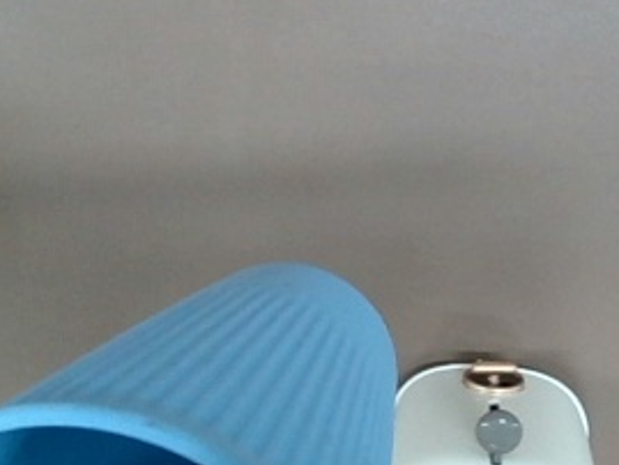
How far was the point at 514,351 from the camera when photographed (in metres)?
0.594

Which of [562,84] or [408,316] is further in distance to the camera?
[408,316]

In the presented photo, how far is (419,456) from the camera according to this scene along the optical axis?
486mm

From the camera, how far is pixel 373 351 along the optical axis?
0.203 meters

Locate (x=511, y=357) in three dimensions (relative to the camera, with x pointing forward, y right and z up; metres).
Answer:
(0.596, 0.138, -0.086)

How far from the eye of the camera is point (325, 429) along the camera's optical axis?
5.82 inches

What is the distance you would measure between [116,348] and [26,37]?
50.5cm

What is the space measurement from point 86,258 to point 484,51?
307 millimetres

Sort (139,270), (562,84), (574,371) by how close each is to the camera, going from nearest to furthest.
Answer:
1. (562,84)
2. (574,371)
3. (139,270)

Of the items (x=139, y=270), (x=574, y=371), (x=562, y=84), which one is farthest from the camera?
(x=139, y=270)

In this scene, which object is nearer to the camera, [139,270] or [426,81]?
[426,81]

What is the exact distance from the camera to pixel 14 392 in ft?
2.216

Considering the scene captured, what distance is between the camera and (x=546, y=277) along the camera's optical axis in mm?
579

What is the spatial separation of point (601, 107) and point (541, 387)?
0.183 meters

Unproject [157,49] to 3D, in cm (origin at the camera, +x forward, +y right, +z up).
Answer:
(59.8, -9.7, 11.9)

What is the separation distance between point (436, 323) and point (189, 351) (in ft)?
1.524

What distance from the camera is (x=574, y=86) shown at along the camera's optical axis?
0.547 m

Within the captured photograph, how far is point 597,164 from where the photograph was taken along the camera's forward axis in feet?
1.823

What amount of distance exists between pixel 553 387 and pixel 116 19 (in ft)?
1.220

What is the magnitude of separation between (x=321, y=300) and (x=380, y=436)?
34mm

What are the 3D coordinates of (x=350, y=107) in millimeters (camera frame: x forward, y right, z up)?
(580, 28, 81)

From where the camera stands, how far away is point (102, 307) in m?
0.647
